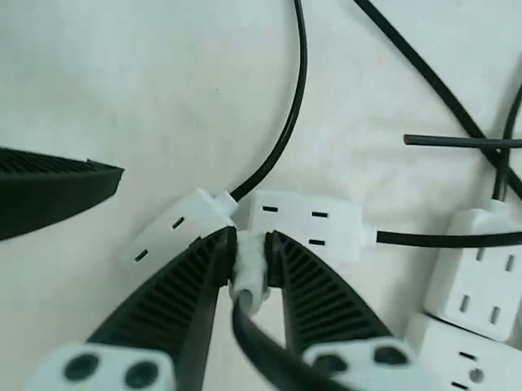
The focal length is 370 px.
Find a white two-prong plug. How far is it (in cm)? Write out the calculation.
Position in the image: (249, 274)
Edges: (232, 274), (267, 274)
Apparent size = 267 - 232 = 35 px
Physical size ≈ 1.1 cm
Distance = focal length * physical size / apparent size = 370 * 1.1 / 35 = 11.6 cm
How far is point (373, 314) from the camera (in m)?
0.090
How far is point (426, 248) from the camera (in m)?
0.172
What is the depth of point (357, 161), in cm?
18.2
